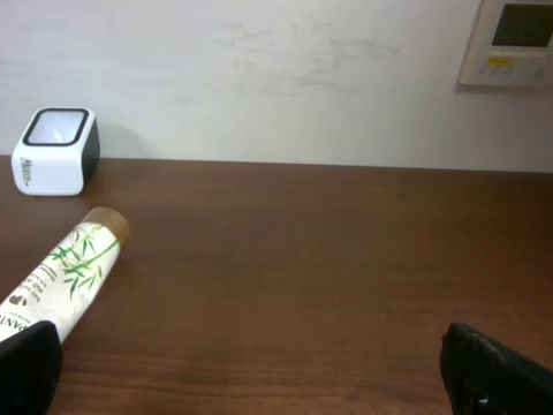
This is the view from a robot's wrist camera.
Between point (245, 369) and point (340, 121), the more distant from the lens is point (340, 121).
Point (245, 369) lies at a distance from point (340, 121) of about 17.1 inches.
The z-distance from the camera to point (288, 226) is 18.2 inches.
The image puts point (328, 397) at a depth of 10.6 inches.
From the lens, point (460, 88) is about 23.5 inches away.
